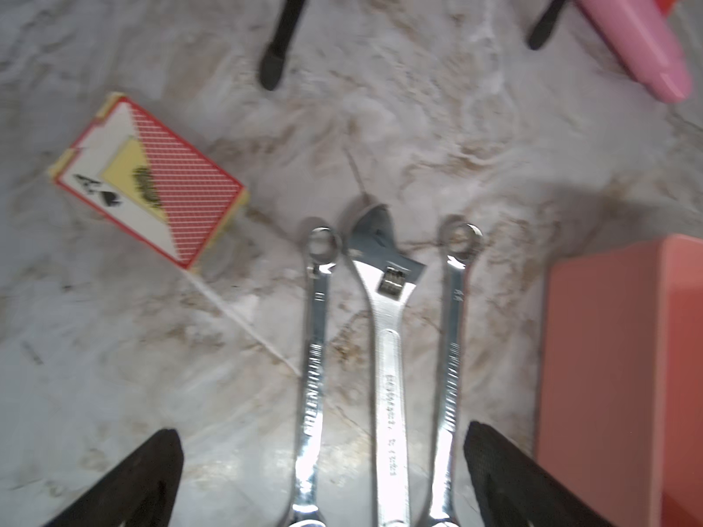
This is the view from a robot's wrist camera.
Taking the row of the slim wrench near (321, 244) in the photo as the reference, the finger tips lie below it.
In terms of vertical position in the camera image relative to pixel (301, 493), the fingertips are further up.
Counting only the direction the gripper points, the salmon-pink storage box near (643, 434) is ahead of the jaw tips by 5.0 cm.
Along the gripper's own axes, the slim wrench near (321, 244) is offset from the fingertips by 0.2 cm to the left, 0.5 cm up and 14.5 cm forward.
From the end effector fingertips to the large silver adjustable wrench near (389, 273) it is 14.3 cm.
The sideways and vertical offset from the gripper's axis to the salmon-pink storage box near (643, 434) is 18.5 cm to the right and 6.7 cm down.
